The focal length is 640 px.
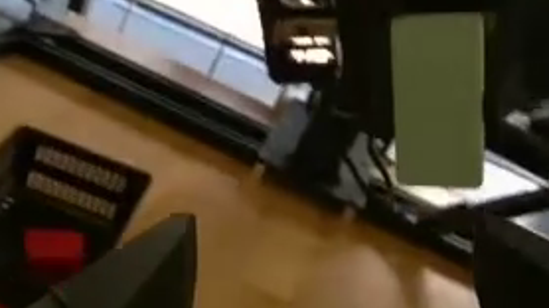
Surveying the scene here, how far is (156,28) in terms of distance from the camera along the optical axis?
3.25 m

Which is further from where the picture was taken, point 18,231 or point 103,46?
point 103,46

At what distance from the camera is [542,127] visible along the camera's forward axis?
103.3 centimetres

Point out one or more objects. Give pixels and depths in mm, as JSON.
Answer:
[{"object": "red block", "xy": [54, 245], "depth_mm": 440}]

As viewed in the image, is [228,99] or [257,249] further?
[228,99]

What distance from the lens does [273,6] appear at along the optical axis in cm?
32.0

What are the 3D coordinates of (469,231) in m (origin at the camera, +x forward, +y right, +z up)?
(0.705, 0.213, -0.085)

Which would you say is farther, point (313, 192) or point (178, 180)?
point (313, 192)

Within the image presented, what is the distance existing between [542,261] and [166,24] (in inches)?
133.71

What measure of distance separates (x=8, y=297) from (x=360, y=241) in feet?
1.25

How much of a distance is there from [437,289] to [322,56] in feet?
1.31

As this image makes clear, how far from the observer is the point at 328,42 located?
32.0 cm

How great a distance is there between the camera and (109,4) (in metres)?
3.27

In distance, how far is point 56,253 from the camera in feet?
1.42

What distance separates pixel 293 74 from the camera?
335 millimetres

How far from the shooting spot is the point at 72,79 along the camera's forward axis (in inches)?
28.77

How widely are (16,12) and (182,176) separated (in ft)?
9.05

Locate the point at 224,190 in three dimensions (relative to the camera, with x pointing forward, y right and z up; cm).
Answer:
(65.5, -5.2, -3.7)
